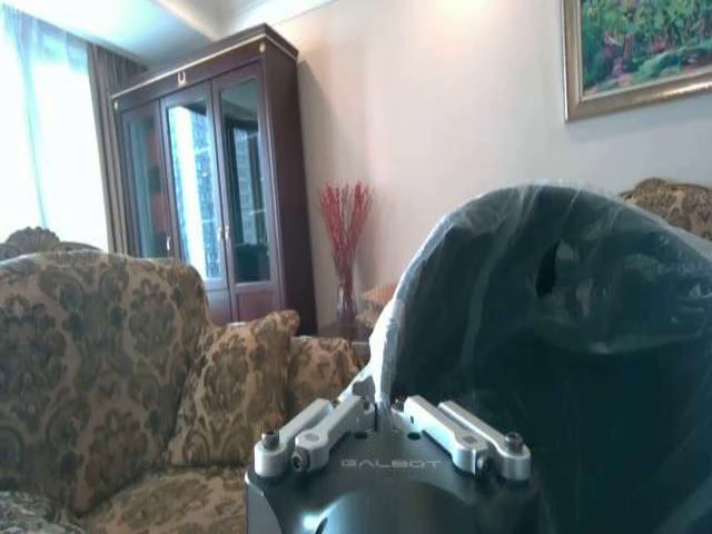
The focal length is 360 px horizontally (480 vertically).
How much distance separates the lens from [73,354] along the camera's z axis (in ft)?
3.416

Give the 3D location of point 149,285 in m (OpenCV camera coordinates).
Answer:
(-0.758, 0.043, 1.312)

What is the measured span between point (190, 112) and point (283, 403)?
225.5 centimetres

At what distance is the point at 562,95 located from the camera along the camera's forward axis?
218.7 centimetres

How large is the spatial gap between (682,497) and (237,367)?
1161 mm

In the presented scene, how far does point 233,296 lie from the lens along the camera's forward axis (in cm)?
265.6

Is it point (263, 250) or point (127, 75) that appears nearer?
point (263, 250)

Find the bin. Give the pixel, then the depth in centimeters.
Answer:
(555,368), 26.5 centimeters

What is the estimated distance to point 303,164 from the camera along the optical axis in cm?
281.8

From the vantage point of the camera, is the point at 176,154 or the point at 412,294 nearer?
the point at 412,294

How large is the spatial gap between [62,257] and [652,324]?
140.5cm

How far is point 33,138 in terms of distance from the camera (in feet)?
8.705

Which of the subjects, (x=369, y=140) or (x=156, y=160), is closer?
(x=369, y=140)

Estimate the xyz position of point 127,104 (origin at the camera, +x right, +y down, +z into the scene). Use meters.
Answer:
(-1.907, -1.027, 2.983)

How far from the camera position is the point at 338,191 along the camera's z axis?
255.0cm

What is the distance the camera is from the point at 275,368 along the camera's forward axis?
1.202m

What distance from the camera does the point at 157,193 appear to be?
9.664ft

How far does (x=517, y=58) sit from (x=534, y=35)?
0.130 meters
